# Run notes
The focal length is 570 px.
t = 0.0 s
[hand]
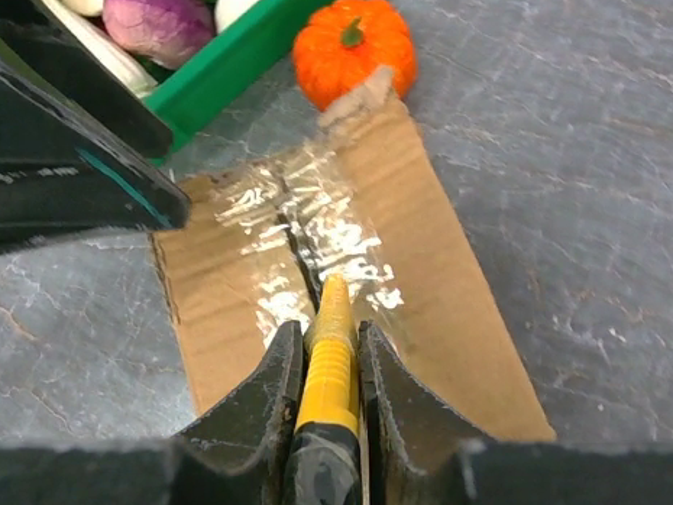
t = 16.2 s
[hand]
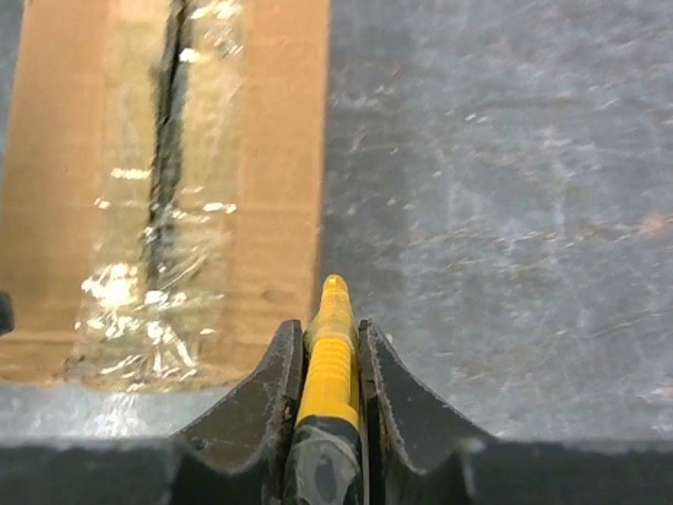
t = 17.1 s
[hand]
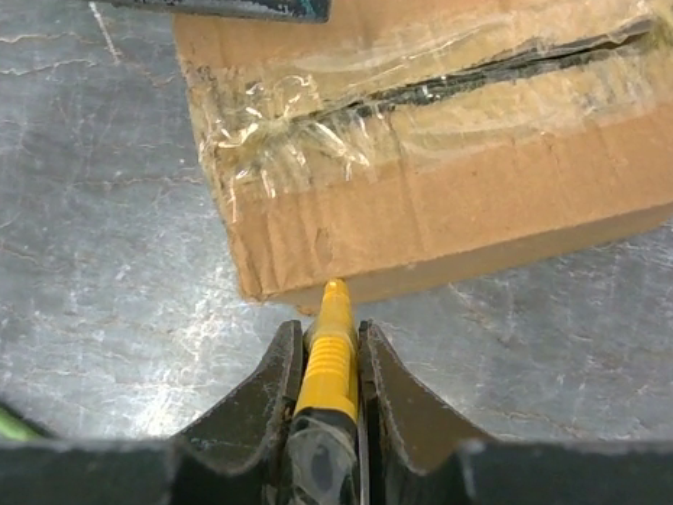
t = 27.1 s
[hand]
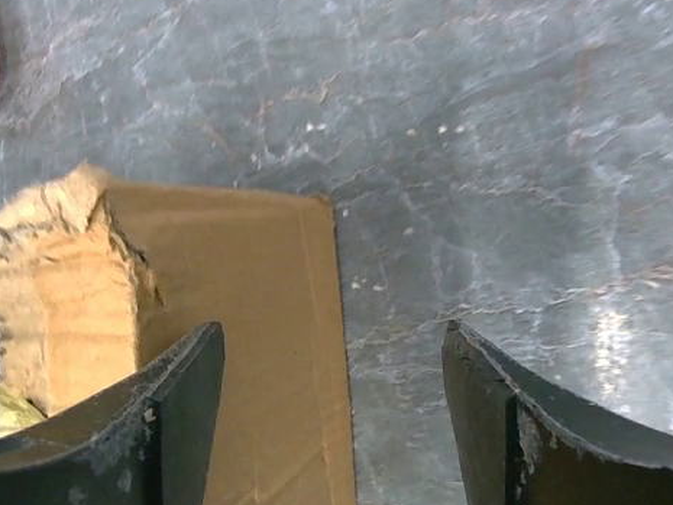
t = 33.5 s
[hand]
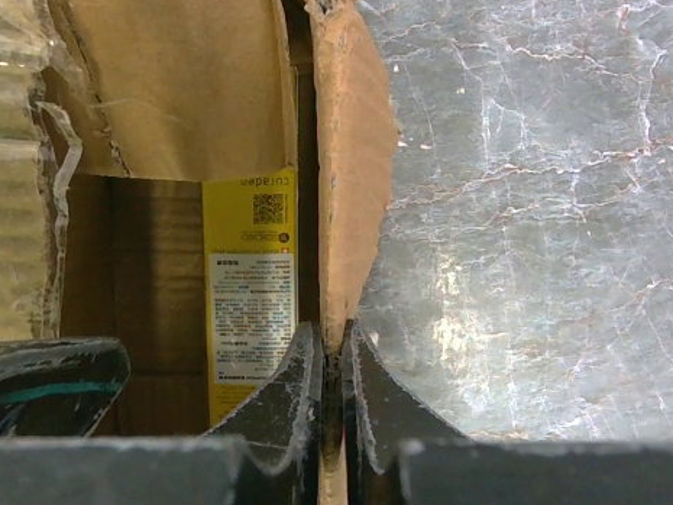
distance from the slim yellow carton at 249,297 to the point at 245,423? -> 0.142 m
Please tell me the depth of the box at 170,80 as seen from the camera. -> 0.138 m
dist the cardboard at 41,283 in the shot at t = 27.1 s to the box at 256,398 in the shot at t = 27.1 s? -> 0.076 m
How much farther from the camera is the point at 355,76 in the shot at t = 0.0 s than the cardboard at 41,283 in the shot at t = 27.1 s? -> 0.201 m
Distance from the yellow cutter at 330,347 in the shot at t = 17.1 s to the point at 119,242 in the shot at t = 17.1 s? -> 0.250 m
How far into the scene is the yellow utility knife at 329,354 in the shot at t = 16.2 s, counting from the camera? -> 0.118 m
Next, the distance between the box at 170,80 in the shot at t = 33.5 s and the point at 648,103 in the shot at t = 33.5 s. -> 0.208 m
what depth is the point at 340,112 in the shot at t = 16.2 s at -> 0.361 m
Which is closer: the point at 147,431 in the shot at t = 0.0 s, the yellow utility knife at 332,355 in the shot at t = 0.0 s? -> the yellow utility knife at 332,355 in the shot at t = 0.0 s
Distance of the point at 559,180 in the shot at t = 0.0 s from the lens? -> 0.348 m
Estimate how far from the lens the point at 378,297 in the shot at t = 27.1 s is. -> 0.252 m
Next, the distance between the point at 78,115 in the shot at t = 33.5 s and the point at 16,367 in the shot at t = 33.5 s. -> 0.069 m
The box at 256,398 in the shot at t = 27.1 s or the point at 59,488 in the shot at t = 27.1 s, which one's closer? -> the point at 59,488 in the shot at t = 27.1 s
